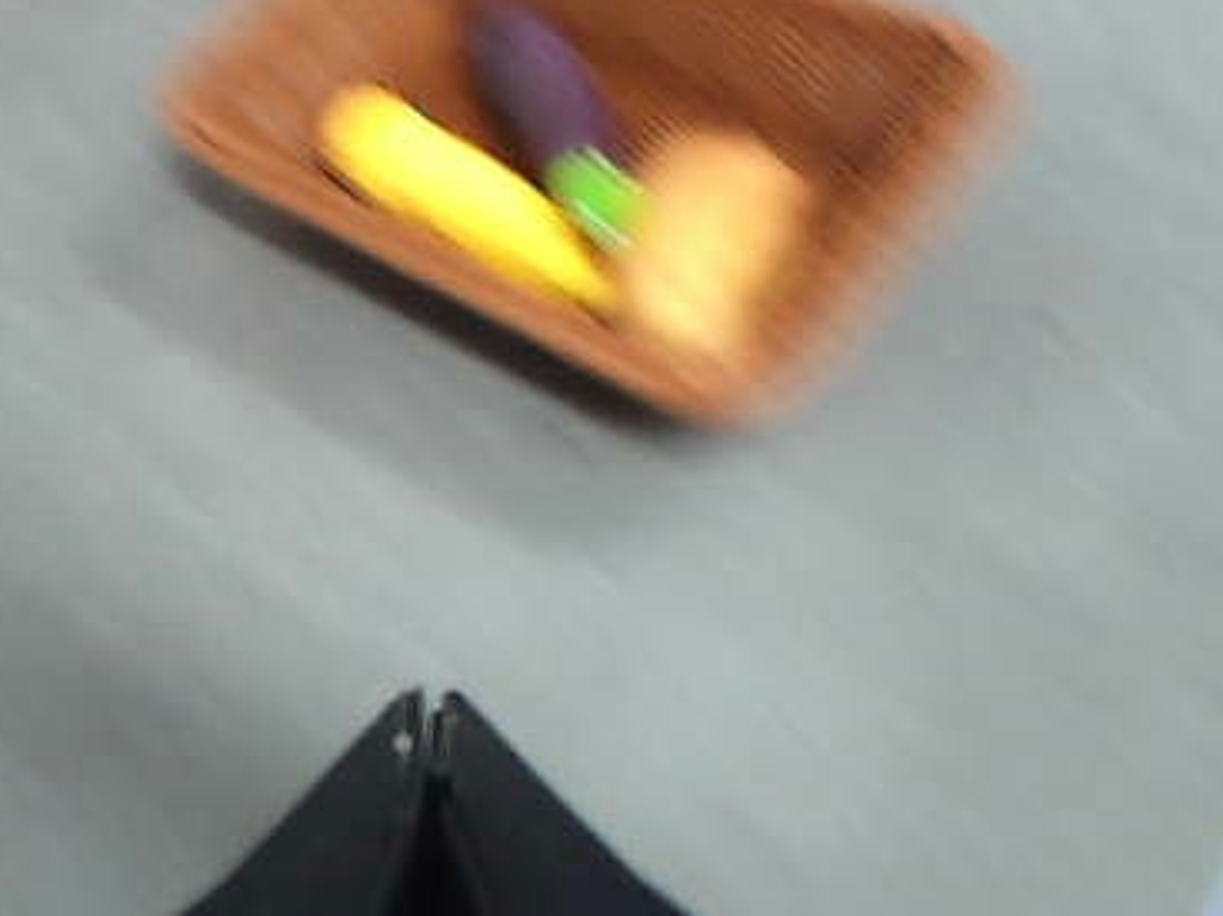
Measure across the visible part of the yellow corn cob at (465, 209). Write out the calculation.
True size ≈ 3.8 cm
Endpoints: (447, 239), (497, 160)
Apparent size = √((497 − 447)² + (239 − 160)²) = 93 px
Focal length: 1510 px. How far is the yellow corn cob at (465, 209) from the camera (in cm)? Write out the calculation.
Distance = focal length × true size ÷ apparent size = 1510 × 3.8 ÷ 93 = 61.7 cm
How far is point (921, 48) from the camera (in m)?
0.56
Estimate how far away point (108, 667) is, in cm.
54.2
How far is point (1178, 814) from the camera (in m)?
0.45
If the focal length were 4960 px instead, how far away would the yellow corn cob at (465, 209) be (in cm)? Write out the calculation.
Distance = focal length × true size ÷ apparent size = 4960 × 3.8 ÷ 93 = 202.7 cm
